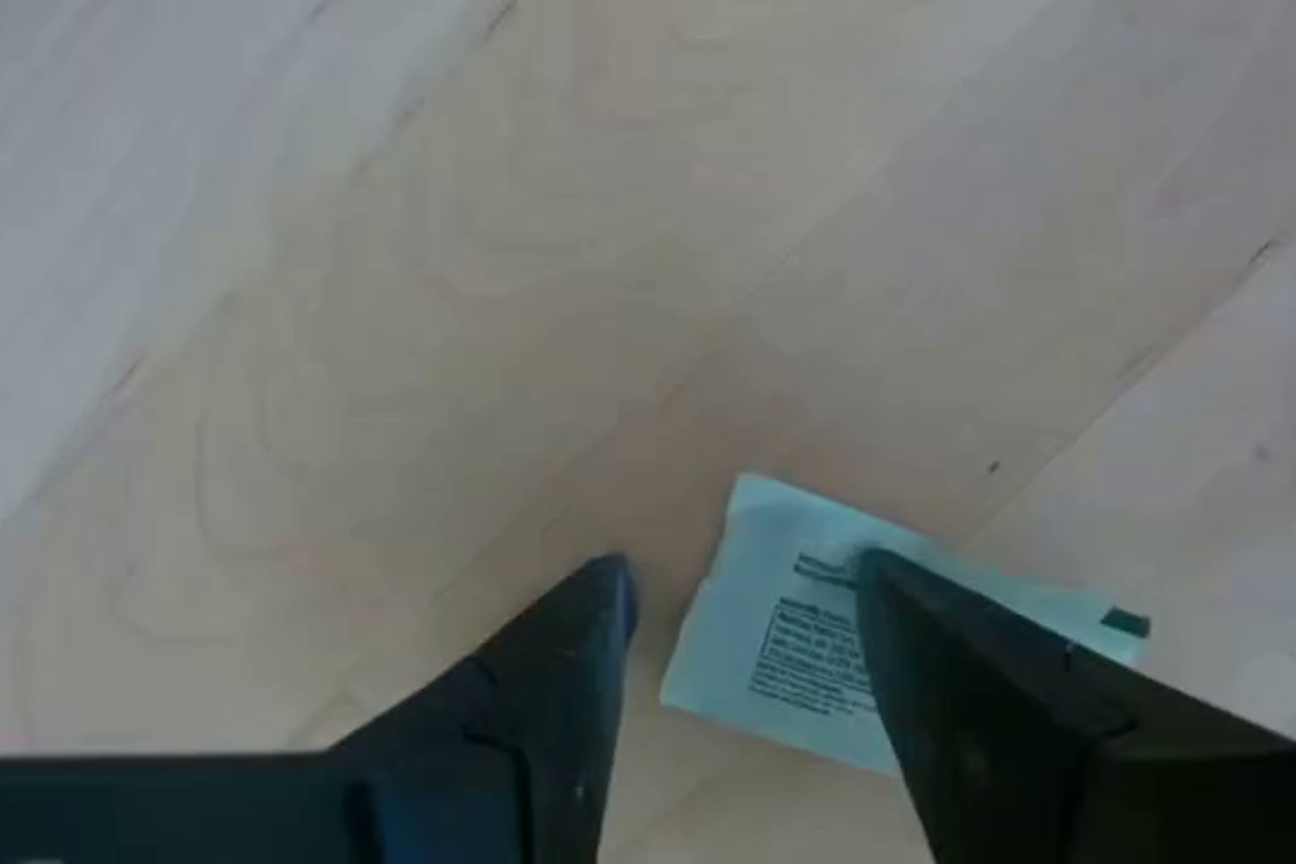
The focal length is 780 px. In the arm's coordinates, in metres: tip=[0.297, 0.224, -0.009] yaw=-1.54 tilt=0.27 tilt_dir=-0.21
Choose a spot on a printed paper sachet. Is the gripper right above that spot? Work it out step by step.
Printed paper sachet: pixel (848, 630)
Spot straight below the gripper: (733, 575)
Gap right in the picture ≈ 0.014 m
Gap up in the picture ≈ -0.005 m
Picture right, in the arm's axes = (cos(yaw), sin(yaw)) = (cos(-1.54), sin(-1.54)) = (0.031, -1.000)
Picture up, in the arm's axes = (-sin(yaw), cos(yaw)) = (1.000, 0.031)
Move = gap right * picture right + gap up * picture up = 0.014 * (0.031, -1.000) + (-0.005) * (1.000, 0.031) = (-0.005, -0.014) m
New position = tip + move = (0.297, 0.224) + (-0.005, -0.014) = (0.292, 0.210) m
Length of the move = sqrt((-0.005)^2 + (-0.014)^2) = 0.015 m
Lined up (within 0.02 m)? 0.015 < 0.02, so yes
